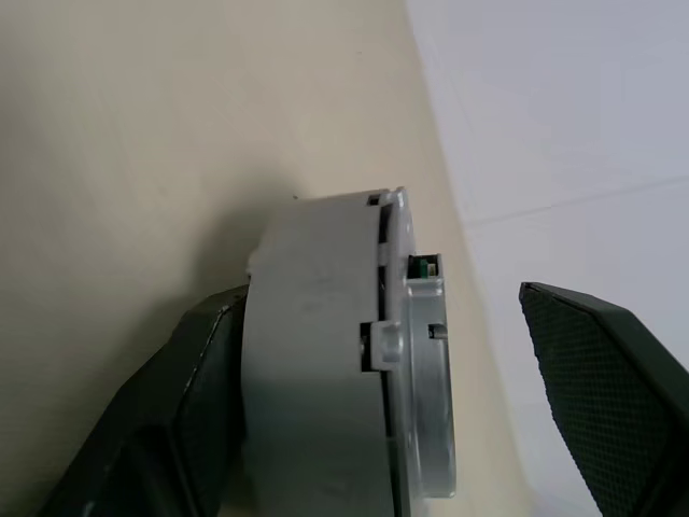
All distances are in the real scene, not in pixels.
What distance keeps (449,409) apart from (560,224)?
573 mm

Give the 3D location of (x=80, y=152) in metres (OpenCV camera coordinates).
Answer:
(-0.047, -0.019, 0.074)

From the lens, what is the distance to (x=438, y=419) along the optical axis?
83 millimetres

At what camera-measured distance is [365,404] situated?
0.072m

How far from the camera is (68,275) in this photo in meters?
0.069

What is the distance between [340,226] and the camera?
90 millimetres

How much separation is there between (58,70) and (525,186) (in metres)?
0.577

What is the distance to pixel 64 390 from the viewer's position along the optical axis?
0.066 meters

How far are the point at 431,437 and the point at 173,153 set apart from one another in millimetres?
81

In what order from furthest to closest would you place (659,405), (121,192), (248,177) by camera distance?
(248,177), (121,192), (659,405)

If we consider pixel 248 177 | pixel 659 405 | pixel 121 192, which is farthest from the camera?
pixel 248 177

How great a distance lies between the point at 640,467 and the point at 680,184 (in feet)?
2.040

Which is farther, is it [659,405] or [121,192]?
[121,192]

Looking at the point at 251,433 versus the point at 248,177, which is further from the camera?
the point at 248,177

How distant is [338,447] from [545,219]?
585mm

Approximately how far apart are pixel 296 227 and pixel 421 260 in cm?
2.8

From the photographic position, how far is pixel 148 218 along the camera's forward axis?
0.085m

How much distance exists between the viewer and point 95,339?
0.071m

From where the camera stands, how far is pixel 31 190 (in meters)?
0.066

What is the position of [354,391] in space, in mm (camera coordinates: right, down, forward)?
(2, 22, 72)

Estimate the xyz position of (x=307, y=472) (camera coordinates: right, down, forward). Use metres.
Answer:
(-0.007, 0.038, 0.077)

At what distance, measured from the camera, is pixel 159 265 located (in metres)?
0.086

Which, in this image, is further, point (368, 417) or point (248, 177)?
point (248, 177)
